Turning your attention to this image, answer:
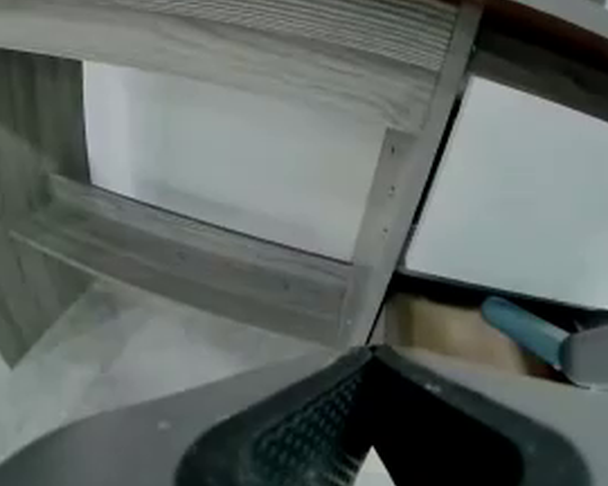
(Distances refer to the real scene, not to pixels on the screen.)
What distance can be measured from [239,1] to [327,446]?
0.192 meters

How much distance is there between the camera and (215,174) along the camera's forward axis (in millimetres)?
655

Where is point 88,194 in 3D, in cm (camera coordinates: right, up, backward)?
(-41.4, 8.0, -60.5)

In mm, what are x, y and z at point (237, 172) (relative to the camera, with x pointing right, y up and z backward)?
(-130, 134, -641)

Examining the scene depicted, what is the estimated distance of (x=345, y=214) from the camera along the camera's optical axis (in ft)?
2.092

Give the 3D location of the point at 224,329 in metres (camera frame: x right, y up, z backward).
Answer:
(-0.186, -0.203, -0.796)

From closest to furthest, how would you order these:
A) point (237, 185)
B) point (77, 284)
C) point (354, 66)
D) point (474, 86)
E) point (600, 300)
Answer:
1. point (474, 86)
2. point (354, 66)
3. point (600, 300)
4. point (237, 185)
5. point (77, 284)

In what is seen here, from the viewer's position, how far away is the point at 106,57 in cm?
19.0

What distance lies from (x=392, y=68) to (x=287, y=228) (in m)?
0.544

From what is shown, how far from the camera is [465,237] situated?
18.5 centimetres

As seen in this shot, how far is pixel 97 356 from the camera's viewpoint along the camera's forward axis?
27.00 inches

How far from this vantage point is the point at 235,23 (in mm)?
155

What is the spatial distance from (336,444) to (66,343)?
818 mm

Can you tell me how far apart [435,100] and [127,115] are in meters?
0.666

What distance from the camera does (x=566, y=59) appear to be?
14.0 cm

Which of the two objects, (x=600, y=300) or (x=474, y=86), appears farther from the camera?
(x=600, y=300)

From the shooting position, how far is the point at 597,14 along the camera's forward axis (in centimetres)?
8.4

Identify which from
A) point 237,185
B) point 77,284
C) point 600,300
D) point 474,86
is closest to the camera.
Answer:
point 474,86

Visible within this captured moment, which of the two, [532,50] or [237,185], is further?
[237,185]

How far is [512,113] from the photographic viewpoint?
13.9 centimetres

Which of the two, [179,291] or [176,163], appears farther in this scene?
[176,163]

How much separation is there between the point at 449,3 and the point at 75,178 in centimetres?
77.8

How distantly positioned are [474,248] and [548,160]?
0.067 metres
